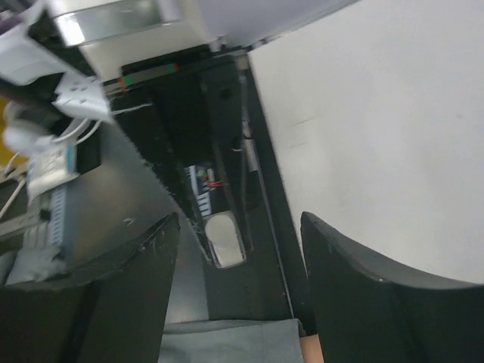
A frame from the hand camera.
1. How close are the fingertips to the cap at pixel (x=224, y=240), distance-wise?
1.4 inches.
